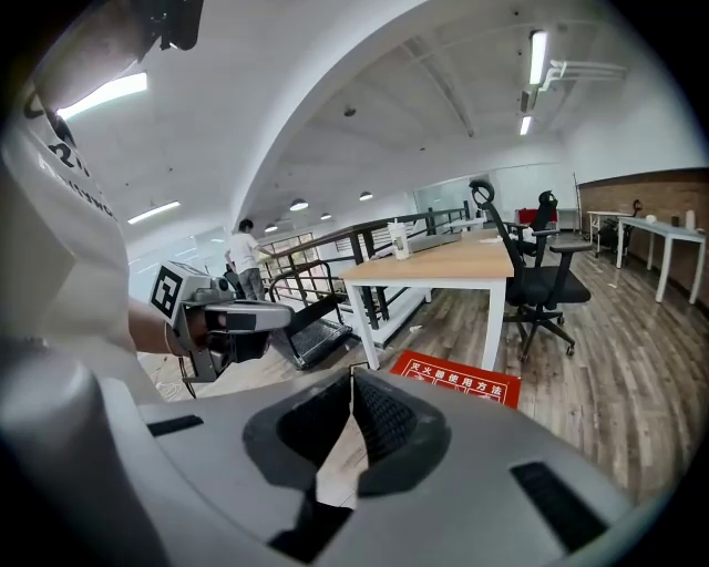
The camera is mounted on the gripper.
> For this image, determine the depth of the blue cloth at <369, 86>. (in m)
No blue cloth in view, so I can't say.
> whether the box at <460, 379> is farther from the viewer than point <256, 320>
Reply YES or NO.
YES
